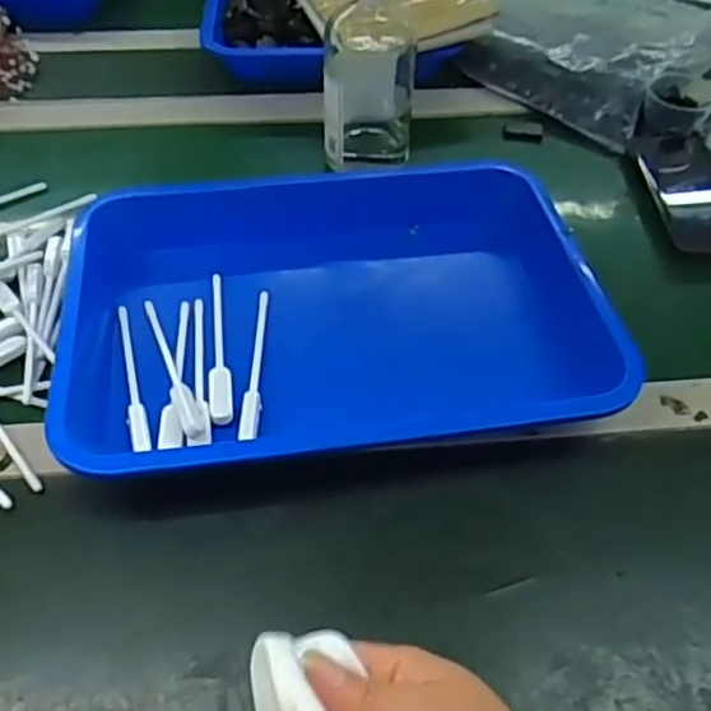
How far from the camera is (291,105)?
2.496 feet

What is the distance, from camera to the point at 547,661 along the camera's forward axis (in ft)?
1.309

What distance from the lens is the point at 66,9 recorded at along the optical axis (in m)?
0.848

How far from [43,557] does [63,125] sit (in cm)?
47.6

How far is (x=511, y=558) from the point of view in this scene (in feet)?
1.391

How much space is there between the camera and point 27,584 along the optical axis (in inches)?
16.20

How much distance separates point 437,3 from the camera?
734 mm

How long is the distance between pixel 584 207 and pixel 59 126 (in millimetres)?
512

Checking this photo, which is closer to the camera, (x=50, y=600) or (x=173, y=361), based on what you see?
(x=50, y=600)

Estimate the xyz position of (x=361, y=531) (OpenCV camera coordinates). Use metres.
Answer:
(0.003, 0.106, 0.446)

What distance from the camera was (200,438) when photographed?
0.461 meters

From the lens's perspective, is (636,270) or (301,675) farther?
(636,270)

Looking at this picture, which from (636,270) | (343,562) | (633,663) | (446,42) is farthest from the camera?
(446,42)

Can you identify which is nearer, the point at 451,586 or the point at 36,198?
the point at 451,586

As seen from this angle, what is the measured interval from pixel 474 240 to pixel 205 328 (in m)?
0.237

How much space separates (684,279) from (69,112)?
59.9 cm

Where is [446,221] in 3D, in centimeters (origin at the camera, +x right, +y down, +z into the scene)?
(7.6, -11.2, 62.0)

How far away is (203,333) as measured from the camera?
0.529m

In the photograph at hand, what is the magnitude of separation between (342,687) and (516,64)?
2.151 ft

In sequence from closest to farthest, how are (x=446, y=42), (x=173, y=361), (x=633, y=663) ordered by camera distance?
(x=633, y=663) → (x=173, y=361) → (x=446, y=42)

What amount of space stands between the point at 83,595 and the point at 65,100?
54.0 centimetres

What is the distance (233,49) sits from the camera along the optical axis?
0.755 m

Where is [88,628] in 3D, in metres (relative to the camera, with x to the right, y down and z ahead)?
(-0.146, 0.149, 0.405)
